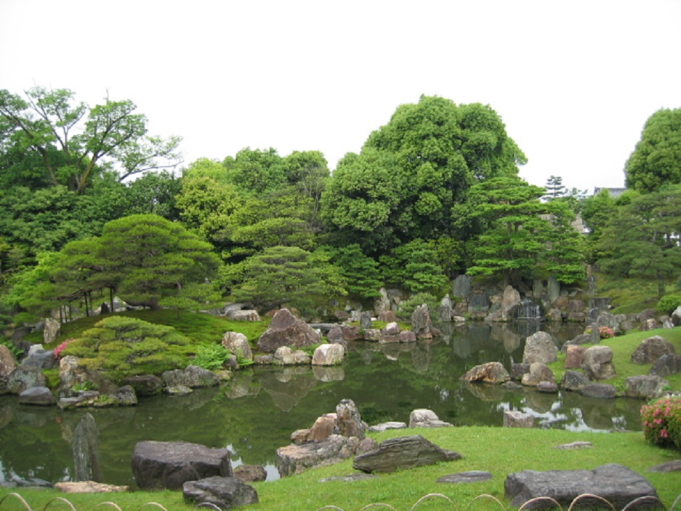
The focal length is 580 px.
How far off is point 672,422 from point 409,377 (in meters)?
13.2

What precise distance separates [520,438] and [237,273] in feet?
74.4

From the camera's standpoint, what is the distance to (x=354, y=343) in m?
30.7

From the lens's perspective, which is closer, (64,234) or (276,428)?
(276,428)

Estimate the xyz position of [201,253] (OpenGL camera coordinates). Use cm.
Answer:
(-617, 10, -2562)

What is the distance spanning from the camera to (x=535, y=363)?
20.6 metres

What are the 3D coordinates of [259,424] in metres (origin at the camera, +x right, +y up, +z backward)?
(-2.39, -4.97, -16.89)

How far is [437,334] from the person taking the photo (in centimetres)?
3303

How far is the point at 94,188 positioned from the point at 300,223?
15.5 meters

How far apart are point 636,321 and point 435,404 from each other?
15.5 metres

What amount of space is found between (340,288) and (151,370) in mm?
15136

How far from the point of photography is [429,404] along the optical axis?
18547 millimetres

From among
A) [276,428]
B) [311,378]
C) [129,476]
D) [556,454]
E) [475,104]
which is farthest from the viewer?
[475,104]

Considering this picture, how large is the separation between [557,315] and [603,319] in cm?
908

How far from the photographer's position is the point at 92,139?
127ft

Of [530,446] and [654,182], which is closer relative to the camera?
[530,446]

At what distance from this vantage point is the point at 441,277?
38.0 meters

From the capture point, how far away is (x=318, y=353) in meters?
25.3

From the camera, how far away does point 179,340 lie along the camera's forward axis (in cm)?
2109

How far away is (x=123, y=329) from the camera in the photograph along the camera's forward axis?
20531mm

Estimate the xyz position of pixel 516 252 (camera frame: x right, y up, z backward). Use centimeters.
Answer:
(1234, 21, -4038)

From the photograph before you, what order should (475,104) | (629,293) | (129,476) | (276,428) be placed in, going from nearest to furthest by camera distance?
(129,476), (276,428), (629,293), (475,104)
